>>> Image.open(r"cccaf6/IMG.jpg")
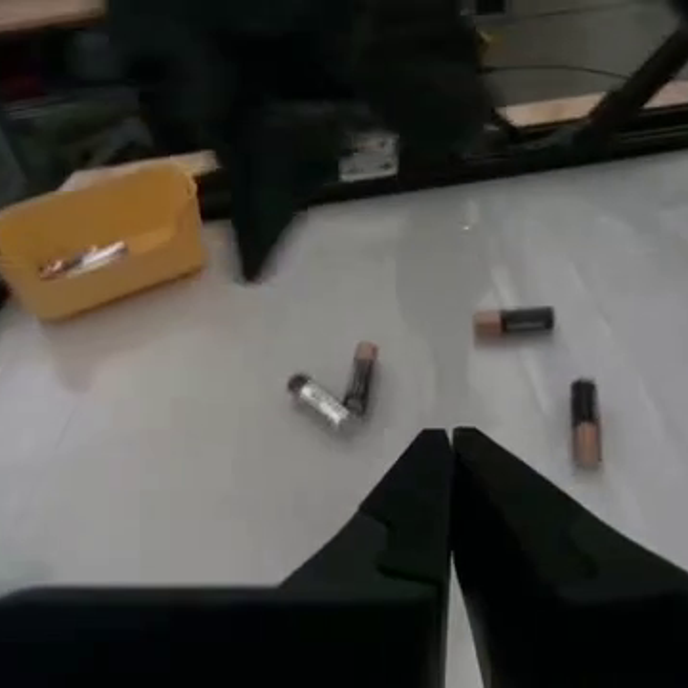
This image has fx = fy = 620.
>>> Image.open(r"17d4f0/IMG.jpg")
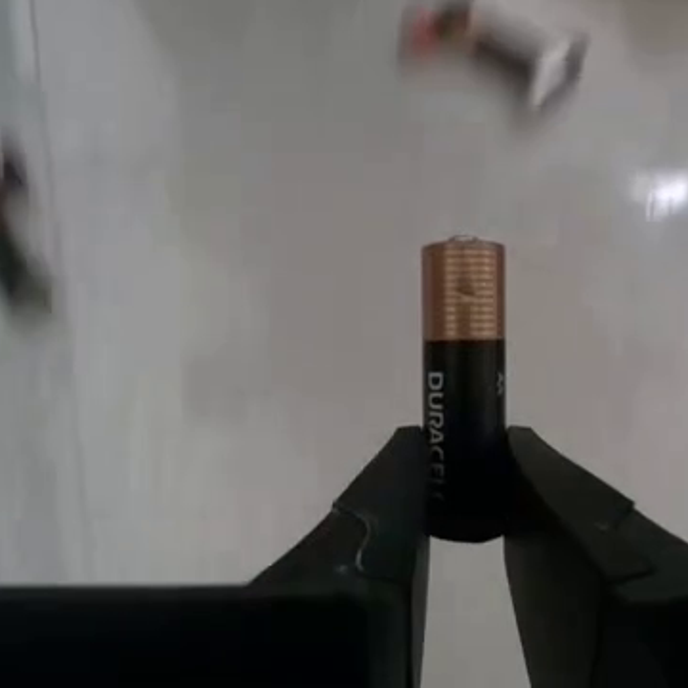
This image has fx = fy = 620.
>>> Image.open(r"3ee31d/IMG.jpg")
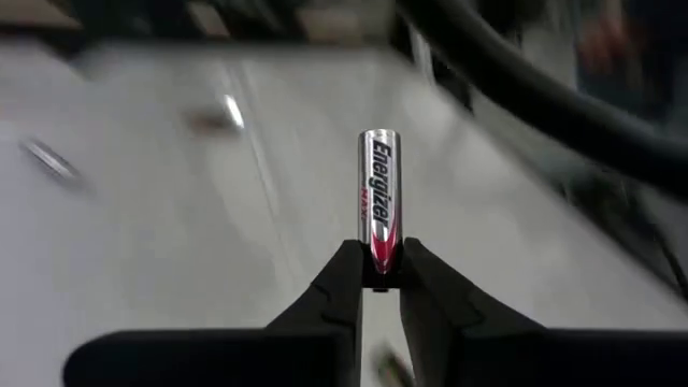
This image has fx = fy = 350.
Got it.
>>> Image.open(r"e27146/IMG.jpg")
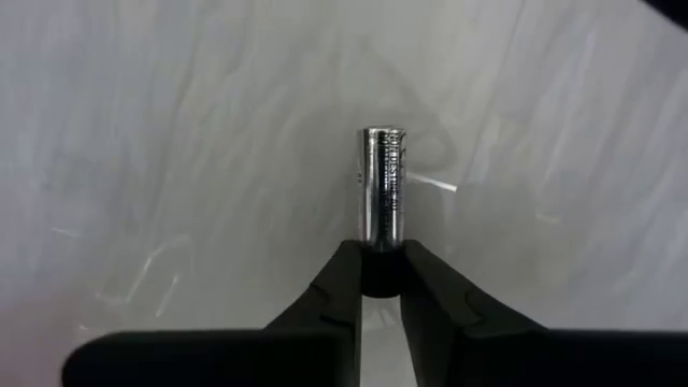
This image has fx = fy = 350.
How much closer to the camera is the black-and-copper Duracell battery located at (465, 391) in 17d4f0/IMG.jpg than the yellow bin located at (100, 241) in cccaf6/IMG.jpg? 17.0 inches.
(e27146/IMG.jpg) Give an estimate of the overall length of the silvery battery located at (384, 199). 1.3 inches.
